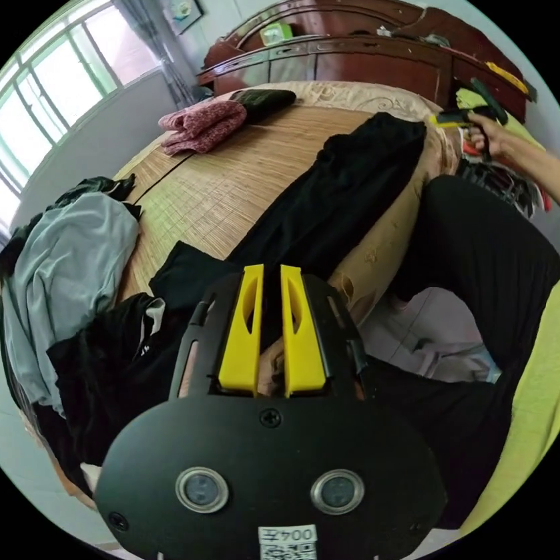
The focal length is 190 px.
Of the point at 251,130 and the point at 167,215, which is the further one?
the point at 251,130

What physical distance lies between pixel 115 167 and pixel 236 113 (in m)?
1.89

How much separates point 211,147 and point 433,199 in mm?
774

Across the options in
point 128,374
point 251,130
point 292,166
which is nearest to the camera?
point 128,374

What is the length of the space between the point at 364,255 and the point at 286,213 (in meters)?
0.17

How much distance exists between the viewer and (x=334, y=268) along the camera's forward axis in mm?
286

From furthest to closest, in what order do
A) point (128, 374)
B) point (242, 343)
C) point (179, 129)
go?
point (179, 129) > point (128, 374) > point (242, 343)

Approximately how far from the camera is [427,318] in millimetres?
712

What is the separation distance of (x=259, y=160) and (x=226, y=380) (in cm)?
58.2

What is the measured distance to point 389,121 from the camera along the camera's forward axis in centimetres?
42.6

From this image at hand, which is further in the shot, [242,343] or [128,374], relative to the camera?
[128,374]

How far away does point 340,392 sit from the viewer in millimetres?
59

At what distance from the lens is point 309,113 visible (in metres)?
0.61

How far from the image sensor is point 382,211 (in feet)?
1.02

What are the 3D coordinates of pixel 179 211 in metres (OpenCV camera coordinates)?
(-0.290, -0.198, 0.479)

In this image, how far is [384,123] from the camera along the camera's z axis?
1.404ft

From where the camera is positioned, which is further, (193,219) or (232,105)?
(232,105)

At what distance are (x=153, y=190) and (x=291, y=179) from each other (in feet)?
1.90

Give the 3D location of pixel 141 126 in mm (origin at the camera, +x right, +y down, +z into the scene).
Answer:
(-1497, -1660, 1265)

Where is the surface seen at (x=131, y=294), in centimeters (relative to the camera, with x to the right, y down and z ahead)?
(-37.5, 4.1, 38.9)

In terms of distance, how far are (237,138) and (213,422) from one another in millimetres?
854

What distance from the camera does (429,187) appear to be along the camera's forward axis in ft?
1.06

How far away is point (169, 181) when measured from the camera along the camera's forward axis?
1.954 ft
